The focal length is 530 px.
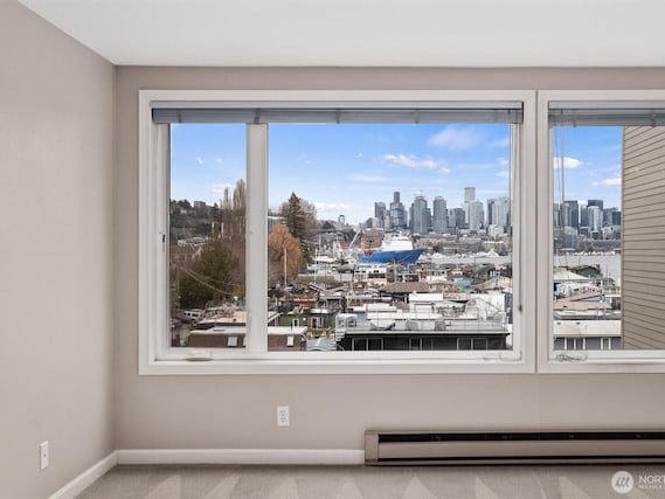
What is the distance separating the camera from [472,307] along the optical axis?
3.48m

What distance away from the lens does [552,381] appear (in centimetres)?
327

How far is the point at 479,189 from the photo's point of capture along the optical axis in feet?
11.4

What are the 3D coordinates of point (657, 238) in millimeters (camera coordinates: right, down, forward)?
(2156, -70, 3440)

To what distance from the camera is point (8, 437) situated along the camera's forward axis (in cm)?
239

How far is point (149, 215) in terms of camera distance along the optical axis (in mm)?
3360

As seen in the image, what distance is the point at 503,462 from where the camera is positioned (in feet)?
10.5

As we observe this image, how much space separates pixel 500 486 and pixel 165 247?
2.50 m

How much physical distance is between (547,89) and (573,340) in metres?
1.62

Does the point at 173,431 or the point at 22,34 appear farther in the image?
the point at 173,431

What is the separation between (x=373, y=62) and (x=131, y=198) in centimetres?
173

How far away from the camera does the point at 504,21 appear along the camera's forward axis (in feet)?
8.47

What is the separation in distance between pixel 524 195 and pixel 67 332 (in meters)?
2.77

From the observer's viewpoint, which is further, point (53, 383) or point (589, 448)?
point (589, 448)

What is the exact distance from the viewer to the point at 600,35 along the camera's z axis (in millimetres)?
2737

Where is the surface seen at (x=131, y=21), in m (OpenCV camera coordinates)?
(-1.00, -1.13, 2.64)

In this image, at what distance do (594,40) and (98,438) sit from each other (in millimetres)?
3613

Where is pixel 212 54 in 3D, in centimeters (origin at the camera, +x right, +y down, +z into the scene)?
(-70, -114, 309)

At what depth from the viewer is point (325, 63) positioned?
3.24 meters

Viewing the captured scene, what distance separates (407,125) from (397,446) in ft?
6.72
